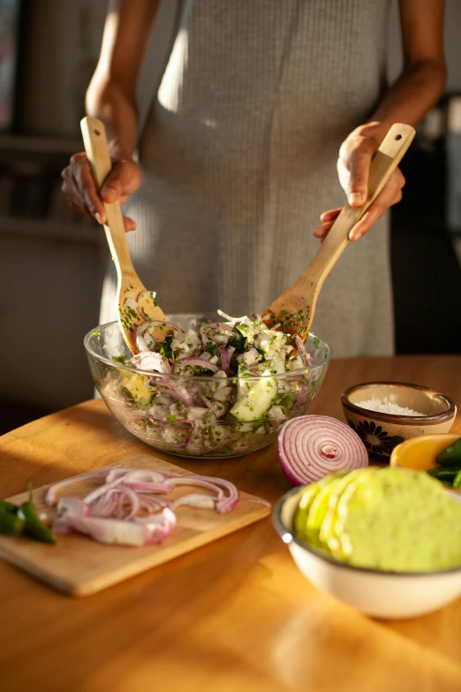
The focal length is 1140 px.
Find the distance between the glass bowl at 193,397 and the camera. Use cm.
102.6

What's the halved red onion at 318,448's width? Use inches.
3.0

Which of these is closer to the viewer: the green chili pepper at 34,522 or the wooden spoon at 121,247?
green chili pepper

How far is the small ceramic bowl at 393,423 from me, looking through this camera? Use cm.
104.5

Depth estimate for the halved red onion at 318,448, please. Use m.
1.014

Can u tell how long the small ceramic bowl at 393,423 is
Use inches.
4.1

